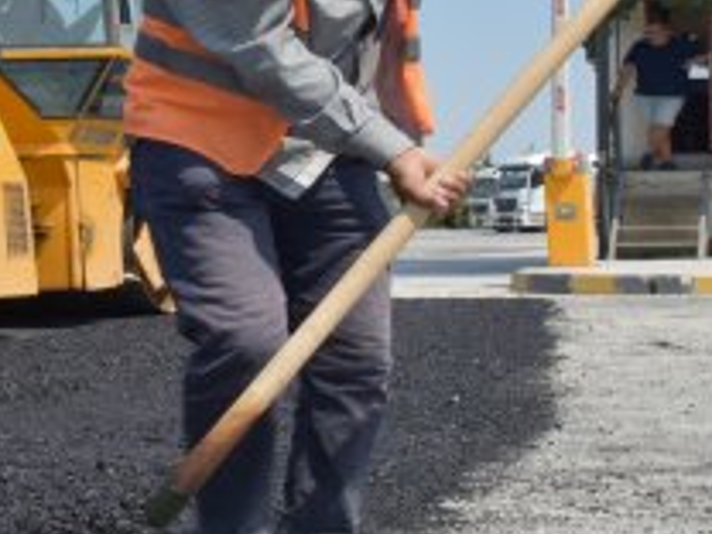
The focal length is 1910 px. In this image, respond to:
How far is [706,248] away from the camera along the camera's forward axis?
15539mm

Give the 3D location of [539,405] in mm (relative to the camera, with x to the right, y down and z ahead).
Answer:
(613, 467, 6588)

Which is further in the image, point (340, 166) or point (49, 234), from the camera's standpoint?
point (49, 234)

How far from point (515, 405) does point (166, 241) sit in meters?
3.30

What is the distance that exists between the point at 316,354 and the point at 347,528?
324mm

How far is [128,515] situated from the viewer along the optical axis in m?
4.25

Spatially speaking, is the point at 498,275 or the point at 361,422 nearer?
the point at 361,422

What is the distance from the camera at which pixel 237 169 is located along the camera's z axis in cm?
339

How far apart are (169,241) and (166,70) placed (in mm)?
317

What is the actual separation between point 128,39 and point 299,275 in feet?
20.2

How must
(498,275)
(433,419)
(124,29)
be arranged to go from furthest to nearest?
(498,275), (124,29), (433,419)

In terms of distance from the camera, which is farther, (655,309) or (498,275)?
(498,275)

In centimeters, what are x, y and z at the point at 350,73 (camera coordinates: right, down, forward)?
(-1, -36, 357)

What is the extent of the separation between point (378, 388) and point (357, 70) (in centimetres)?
59

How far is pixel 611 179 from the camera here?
15787mm

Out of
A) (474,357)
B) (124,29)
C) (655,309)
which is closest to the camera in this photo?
(474,357)

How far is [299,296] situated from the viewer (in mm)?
3573

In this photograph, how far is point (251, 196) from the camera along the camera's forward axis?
11.3ft

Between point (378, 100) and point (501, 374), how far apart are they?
3.94 meters

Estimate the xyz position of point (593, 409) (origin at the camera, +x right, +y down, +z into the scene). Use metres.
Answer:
(0.79, 0.48, 6.58)

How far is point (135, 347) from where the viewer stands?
8446mm

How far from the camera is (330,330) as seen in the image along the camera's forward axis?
3265 millimetres

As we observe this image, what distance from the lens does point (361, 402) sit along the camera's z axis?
3515 millimetres
